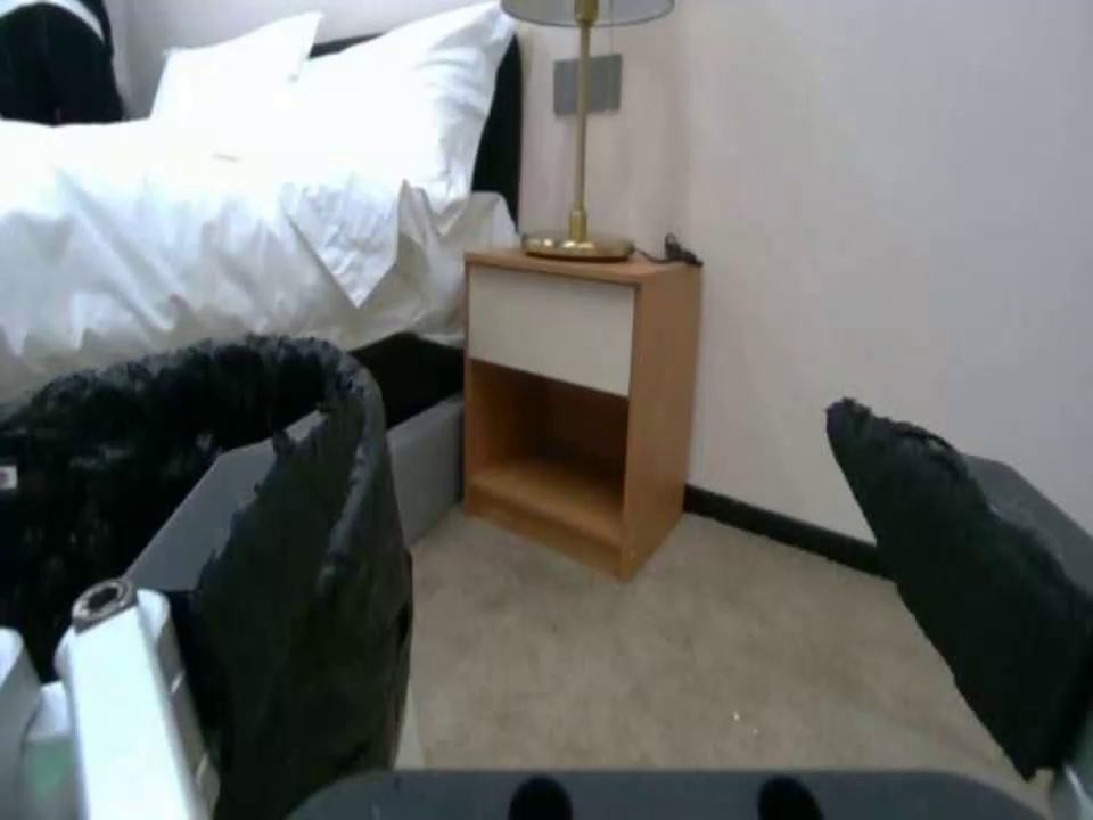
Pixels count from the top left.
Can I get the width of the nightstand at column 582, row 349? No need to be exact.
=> 0.49 meters.
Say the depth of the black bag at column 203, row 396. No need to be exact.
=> 0.38 meters.
